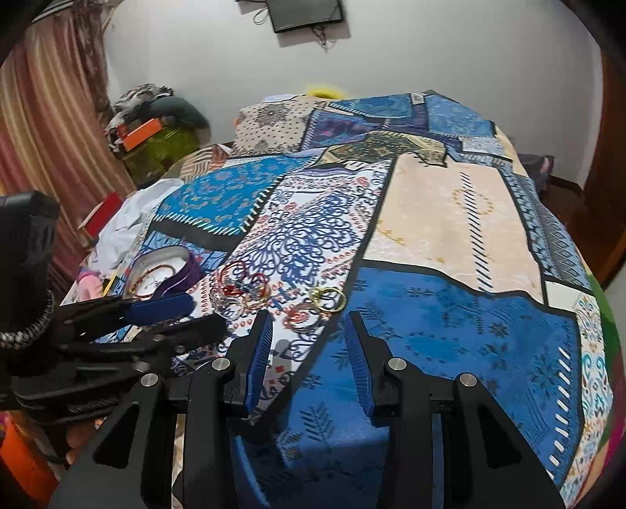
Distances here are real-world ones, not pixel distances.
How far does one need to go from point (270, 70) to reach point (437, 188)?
1.437 meters

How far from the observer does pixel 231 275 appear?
0.640 ft

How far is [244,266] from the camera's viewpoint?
7.72 inches

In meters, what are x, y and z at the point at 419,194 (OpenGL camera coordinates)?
(0.122, 0.069, -0.232)

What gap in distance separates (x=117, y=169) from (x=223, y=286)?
186.4cm

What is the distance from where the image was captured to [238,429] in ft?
0.289

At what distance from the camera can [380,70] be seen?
100.2 centimetres

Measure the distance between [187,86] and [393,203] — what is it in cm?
183.0

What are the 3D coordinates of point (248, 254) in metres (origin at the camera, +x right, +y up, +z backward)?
(-0.049, 0.004, -0.205)

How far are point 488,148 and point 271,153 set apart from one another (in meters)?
0.534

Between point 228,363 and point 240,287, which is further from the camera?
point 240,287

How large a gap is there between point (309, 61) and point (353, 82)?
28.7cm

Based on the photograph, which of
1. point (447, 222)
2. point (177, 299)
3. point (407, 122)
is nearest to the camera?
point (177, 299)

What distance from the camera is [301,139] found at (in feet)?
1.869

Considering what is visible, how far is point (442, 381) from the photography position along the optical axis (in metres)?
0.067

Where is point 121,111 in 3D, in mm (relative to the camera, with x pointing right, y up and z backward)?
(-1336, 1075, -1127)

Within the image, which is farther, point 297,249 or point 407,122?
point 407,122

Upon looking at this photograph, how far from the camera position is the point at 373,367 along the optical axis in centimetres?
7.6

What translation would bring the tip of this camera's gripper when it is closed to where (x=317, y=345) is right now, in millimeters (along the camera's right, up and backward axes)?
(6, -12, 0)

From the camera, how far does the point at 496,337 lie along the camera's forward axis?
10.3cm

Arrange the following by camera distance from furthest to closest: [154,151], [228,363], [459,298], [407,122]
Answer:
1. [154,151]
2. [407,122]
3. [459,298]
4. [228,363]

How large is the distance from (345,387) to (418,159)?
1.005 ft

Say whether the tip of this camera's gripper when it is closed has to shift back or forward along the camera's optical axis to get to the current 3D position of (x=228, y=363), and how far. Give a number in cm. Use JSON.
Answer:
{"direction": "back", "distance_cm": 5.3}

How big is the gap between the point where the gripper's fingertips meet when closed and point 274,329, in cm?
2.8

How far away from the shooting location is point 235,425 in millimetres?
90

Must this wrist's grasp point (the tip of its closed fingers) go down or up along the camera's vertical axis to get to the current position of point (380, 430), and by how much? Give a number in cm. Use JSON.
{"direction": "down", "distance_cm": 3.5}

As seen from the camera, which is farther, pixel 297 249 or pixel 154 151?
pixel 154 151
